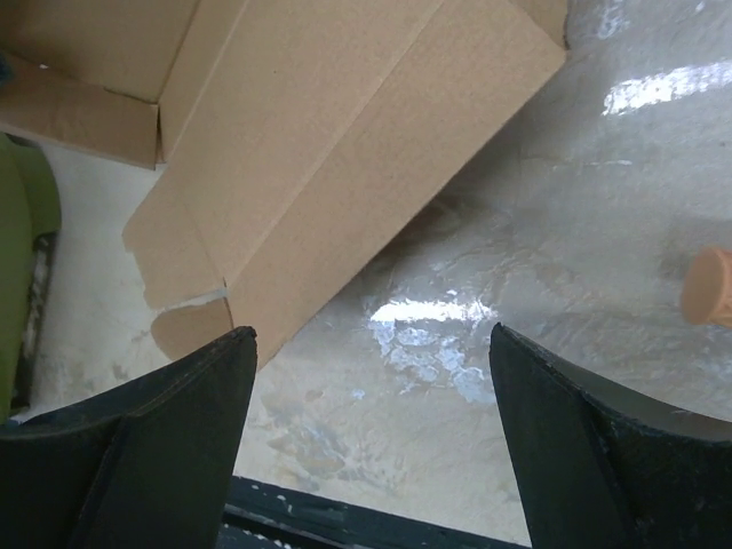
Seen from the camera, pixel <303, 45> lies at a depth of 17.9 centimeters.
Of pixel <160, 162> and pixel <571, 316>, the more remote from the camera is pixel <160, 162>.
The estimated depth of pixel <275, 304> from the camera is 19.3 centimeters.
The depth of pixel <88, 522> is 6.5 centimeters.
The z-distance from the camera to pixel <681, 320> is 15.9 centimeters.
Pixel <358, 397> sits 24.4 centimeters from the camera.
